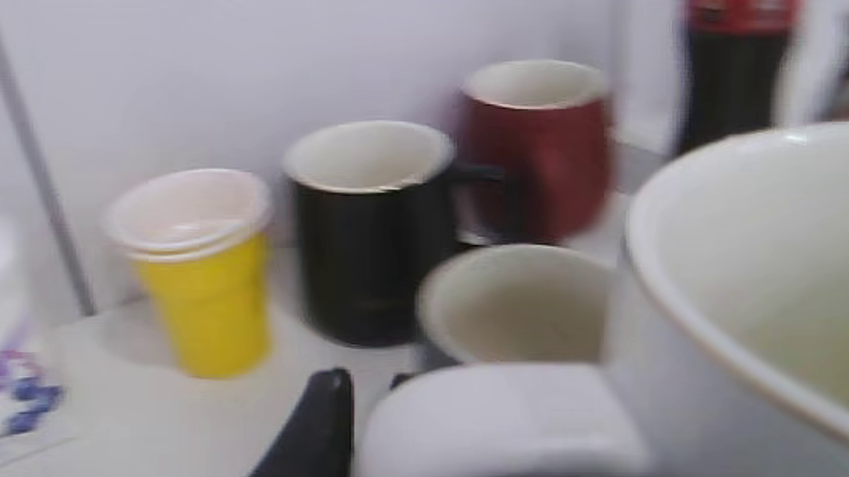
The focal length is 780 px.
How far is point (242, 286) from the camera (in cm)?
35.8
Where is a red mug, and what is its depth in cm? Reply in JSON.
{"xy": [538, 114], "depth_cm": 41.0}
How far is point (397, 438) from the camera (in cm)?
8.8
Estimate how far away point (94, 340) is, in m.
0.417
